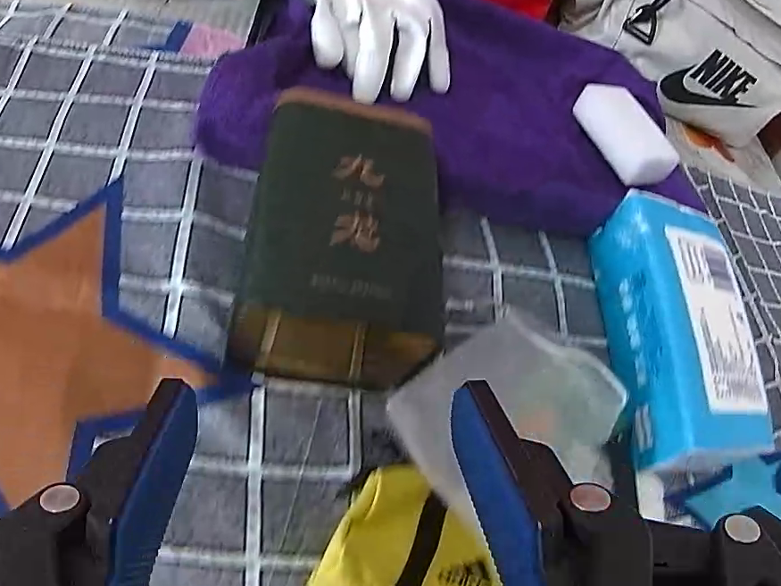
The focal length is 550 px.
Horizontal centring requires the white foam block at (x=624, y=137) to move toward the left.
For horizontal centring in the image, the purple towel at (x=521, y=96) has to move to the left.
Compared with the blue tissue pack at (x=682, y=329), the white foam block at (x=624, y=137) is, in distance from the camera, farther.
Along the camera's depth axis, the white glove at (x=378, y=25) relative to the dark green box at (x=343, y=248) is farther.
